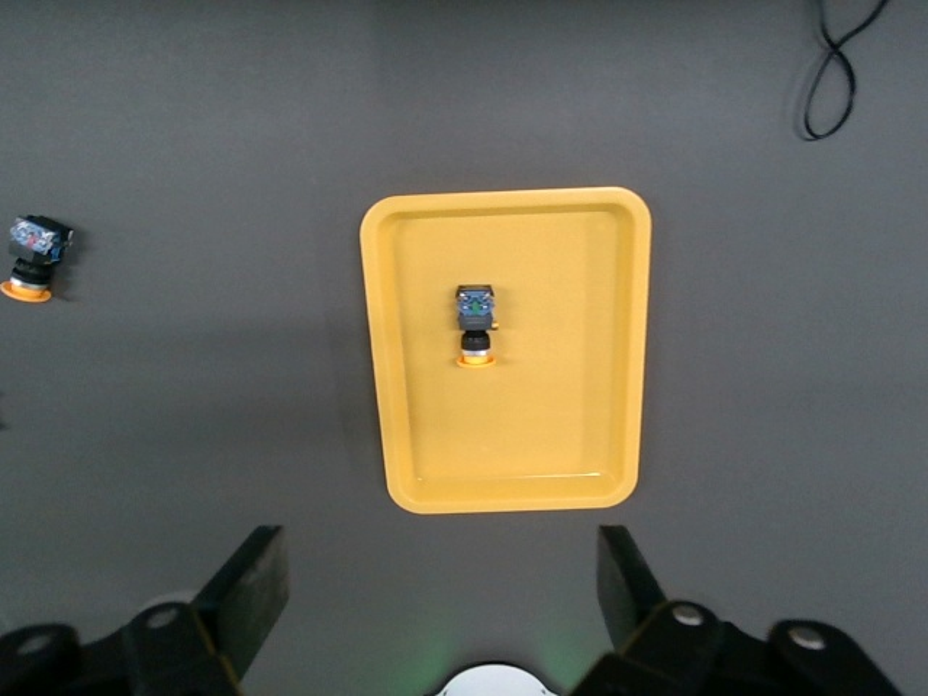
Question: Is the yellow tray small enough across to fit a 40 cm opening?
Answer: Yes.

